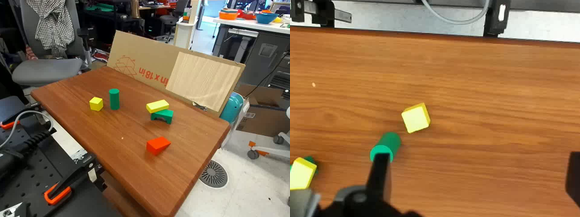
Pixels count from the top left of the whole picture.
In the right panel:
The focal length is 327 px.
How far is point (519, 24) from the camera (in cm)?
107.8
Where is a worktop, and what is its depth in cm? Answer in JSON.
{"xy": [505, 96], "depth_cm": 43.4}
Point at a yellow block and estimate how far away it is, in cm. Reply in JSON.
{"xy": [301, 174], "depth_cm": 45.9}
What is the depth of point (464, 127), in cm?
45.3
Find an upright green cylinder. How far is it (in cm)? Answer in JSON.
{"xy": [388, 142], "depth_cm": 42.6}
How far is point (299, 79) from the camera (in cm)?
46.5
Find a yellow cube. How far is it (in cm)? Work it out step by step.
Location: (415, 118)
Endpoints: (403, 122), (428, 114)
Span in the image = √((428 - 403)² + (122 - 114)²) = 26 px
Real span ≈ 3.5 cm
Depth = focal length · real span / span in the image = 327 · 3.5 / 26 = 44.0 cm
